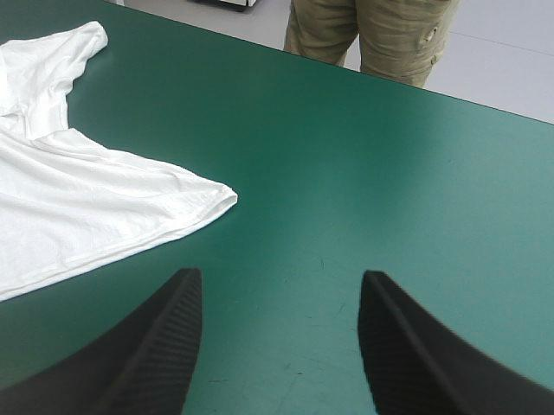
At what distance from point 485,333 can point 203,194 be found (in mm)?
344

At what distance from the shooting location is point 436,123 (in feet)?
2.066

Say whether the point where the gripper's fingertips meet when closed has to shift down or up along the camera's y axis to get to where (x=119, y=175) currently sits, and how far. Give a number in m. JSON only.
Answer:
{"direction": "up", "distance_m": 0.048}

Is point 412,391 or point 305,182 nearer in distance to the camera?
point 412,391

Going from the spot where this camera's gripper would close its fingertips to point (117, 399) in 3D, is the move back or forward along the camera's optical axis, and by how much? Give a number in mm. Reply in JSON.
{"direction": "back", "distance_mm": 60}

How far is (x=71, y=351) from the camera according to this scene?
420 mm

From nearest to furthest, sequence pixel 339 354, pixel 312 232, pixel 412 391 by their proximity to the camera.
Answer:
1. pixel 412 391
2. pixel 339 354
3. pixel 312 232

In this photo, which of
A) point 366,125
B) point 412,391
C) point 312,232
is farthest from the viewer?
point 366,125

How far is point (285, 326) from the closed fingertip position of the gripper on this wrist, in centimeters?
33.3

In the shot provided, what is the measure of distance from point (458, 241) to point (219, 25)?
2.058 m

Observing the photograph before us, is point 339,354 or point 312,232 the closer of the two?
point 339,354

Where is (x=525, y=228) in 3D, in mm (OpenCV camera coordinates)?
(296, 49, 514)

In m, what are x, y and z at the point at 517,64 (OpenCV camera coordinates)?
(1.087, -0.556, 1.946)

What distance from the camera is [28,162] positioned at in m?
0.558

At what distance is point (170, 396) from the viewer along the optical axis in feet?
0.307

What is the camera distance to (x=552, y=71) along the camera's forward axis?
1.914 m

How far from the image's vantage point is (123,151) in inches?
23.06

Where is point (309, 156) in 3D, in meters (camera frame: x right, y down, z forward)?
(0.046, -0.042, 0.586)

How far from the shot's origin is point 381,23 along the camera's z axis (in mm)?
846

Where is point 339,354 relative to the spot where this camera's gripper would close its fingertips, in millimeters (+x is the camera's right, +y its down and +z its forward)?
(61, 131, 297)

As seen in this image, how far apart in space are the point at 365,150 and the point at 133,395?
551 mm

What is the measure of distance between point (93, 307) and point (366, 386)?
0.932 ft

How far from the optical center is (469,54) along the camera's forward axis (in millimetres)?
2000

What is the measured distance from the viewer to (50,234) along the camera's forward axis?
0.504 meters

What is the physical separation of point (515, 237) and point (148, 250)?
427 millimetres

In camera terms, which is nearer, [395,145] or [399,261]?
[399,261]

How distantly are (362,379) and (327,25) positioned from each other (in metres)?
0.774
